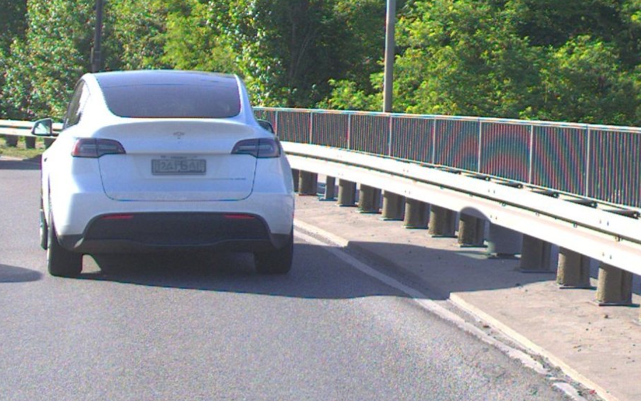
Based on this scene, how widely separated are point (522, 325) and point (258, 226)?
3.71 metres

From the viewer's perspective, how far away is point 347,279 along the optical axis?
18.9m

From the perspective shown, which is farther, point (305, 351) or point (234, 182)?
point (234, 182)

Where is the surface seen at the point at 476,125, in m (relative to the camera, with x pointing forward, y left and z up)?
(33.87, -2.17, 1.04)

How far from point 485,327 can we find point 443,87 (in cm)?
2217

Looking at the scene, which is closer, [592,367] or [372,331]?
[592,367]

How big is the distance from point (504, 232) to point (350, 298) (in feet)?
12.0

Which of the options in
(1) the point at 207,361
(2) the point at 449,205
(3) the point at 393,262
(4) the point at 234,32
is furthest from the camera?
(4) the point at 234,32

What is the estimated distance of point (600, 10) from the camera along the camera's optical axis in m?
44.8

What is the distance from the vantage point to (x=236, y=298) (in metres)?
17.5

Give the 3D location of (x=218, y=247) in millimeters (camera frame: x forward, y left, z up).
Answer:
(18084, 753, -342)

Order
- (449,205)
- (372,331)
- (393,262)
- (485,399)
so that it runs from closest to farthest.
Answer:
(485,399) < (372,331) < (393,262) < (449,205)

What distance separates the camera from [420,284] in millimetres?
18514

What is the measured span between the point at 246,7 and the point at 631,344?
3399cm

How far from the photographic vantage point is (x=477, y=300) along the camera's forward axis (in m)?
16.6

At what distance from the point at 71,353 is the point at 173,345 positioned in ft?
2.39

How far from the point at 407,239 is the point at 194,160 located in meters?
4.52

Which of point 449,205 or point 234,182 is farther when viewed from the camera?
point 449,205

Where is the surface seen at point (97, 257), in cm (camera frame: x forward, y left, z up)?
(1844, 168, -42)

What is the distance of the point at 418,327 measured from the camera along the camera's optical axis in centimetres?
1533

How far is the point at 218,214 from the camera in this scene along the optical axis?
1805 cm

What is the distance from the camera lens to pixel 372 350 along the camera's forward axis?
46.4ft

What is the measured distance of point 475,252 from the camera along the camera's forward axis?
67.1 ft
